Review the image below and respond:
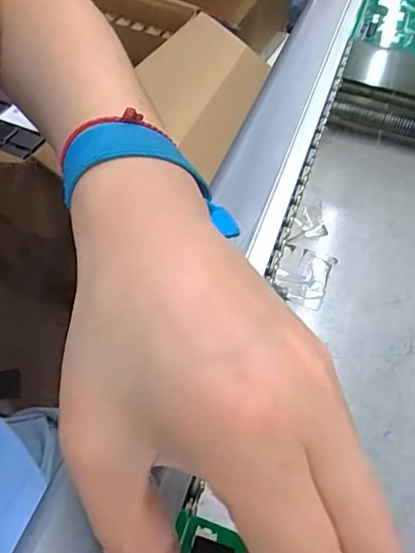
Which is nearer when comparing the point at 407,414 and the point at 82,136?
the point at 82,136

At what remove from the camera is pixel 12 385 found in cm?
46.3

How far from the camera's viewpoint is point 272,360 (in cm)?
12.8

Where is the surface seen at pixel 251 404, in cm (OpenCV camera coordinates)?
(1.0, 2.9, 11.9)

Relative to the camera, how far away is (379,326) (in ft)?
1.231

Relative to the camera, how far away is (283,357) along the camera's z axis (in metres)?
0.130

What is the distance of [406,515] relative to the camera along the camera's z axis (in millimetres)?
302

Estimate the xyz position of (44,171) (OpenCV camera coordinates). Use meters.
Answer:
(-0.114, -0.074, 0.352)

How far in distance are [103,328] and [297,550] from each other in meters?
0.071

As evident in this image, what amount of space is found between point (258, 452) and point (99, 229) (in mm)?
85

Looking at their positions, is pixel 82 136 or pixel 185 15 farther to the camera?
pixel 185 15

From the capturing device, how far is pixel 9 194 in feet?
1.277

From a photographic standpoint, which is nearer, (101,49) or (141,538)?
(141,538)

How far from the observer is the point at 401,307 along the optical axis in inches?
15.22

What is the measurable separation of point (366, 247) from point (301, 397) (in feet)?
1.050

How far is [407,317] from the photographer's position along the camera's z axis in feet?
1.251

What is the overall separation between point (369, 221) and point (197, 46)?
24.6cm

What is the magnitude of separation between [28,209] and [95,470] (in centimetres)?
29.7

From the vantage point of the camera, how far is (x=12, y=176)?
0.372 meters

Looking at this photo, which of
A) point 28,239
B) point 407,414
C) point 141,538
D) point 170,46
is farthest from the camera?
point 170,46

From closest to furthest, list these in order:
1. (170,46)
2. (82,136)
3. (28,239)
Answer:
1. (82,136)
2. (28,239)
3. (170,46)

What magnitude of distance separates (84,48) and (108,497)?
19.9 centimetres

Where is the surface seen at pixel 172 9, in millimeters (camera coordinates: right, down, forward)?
(-37, -282, 505)
